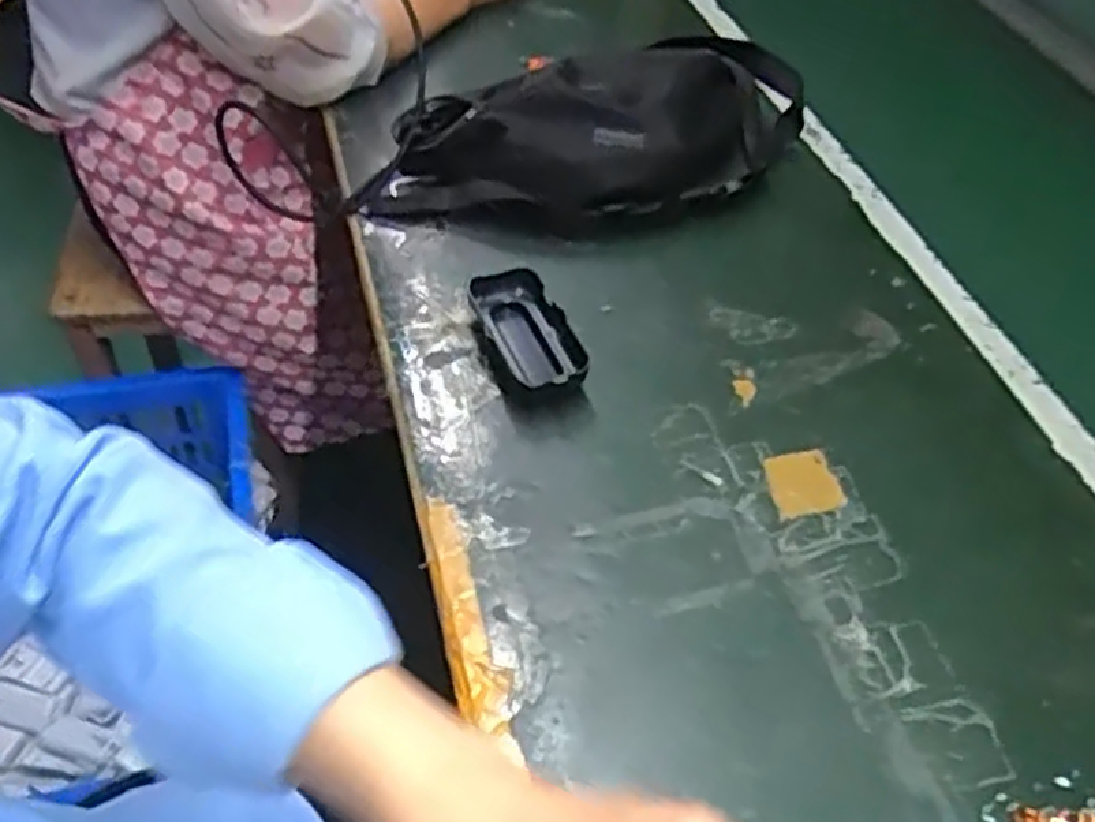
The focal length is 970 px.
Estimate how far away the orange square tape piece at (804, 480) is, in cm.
60.0
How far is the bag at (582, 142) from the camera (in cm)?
79.1
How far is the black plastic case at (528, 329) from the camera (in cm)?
66.2
